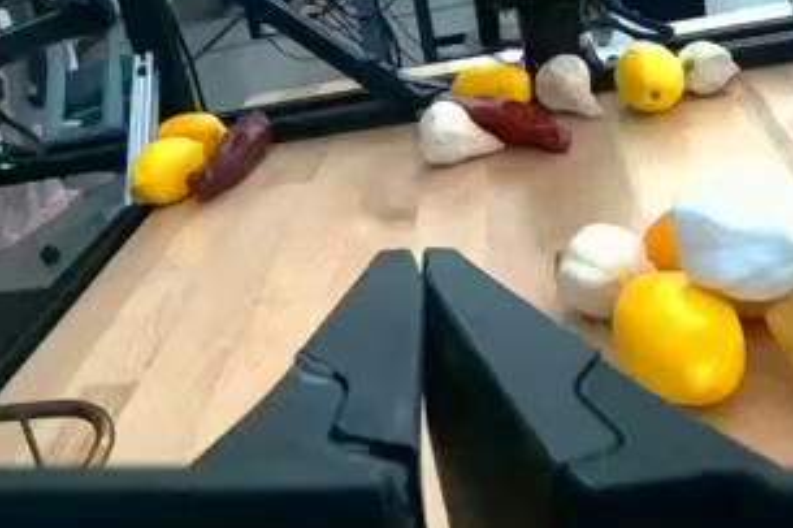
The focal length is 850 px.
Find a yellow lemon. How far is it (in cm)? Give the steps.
Location: (648, 66)
Edges: (614, 78), (682, 78)
Apparent span = 682 - 614 = 68 px
Actual span ≈ 4.9 cm
Depth = focal length * actual span / apparent span = 850 * 4.9 / 68 = 61.2 cm
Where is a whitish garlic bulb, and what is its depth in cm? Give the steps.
Location: (458, 141)
Edges: (422, 115), (471, 158)
Apparent span = sqrt((471 - 422)^2 + (158 - 115)^2) = 65 px
Actual span ≈ 4.9 cm
Depth = focal length * actual span / apparent span = 850 * 4.9 / 65 = 64.1 cm
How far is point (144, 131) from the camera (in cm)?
75.0
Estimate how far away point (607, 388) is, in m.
0.068
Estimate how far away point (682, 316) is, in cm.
33.4
